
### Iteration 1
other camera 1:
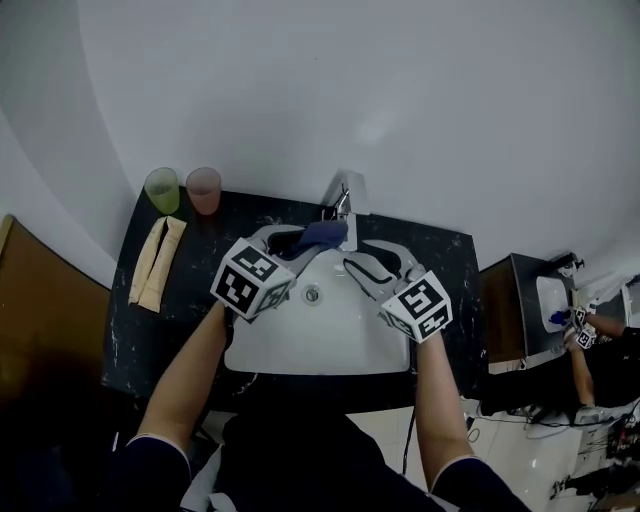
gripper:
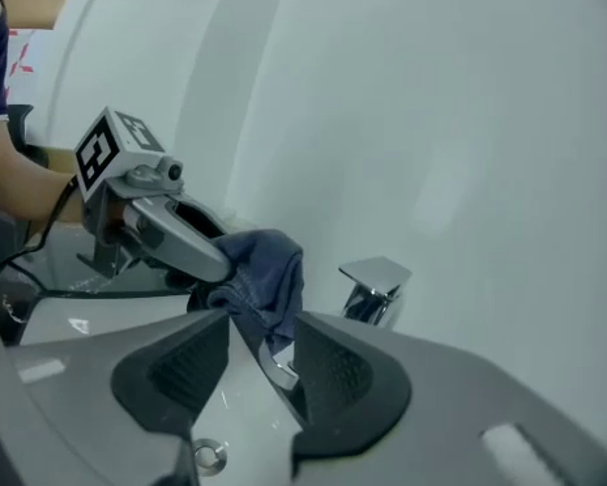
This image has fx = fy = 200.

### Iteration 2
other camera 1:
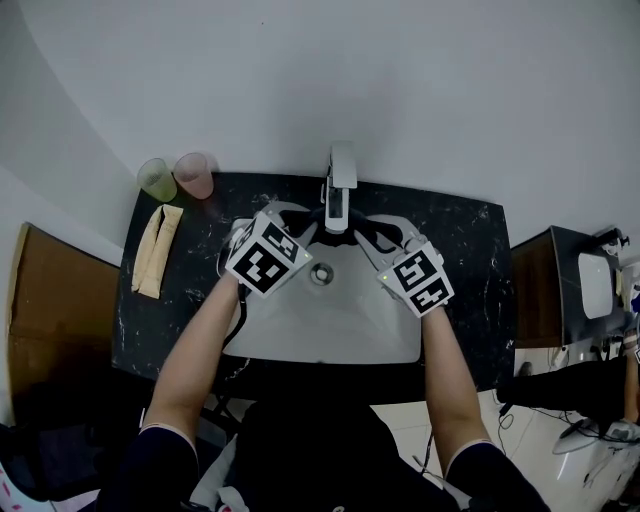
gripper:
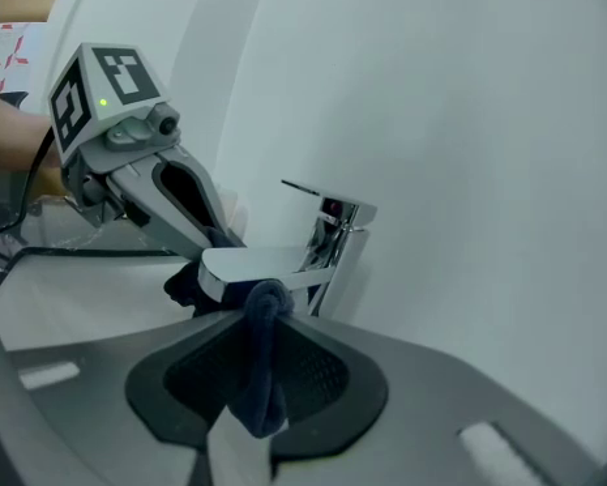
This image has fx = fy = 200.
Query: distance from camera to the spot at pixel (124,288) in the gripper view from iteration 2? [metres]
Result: 0.197 m
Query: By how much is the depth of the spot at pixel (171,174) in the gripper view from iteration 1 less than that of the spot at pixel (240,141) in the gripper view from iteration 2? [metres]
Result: 0.276 m
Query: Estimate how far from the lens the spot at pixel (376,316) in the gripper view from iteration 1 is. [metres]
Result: 0.193 m
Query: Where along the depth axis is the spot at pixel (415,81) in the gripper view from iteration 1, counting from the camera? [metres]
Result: 0.213 m
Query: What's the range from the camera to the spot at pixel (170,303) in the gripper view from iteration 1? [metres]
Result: 0.266 m
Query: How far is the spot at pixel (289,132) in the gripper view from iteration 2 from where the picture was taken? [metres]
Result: 0.323 m
